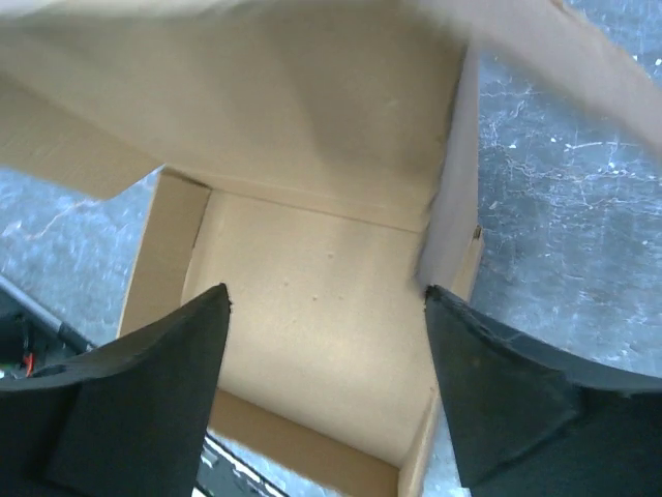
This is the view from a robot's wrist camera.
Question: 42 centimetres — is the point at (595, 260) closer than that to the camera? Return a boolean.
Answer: True

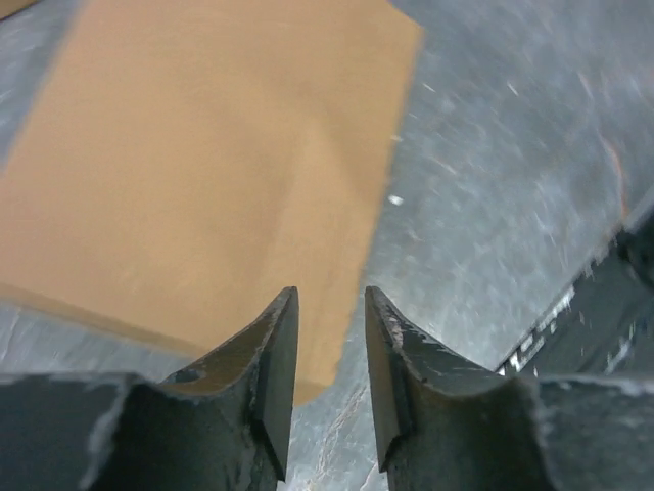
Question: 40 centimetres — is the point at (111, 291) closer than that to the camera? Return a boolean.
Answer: True

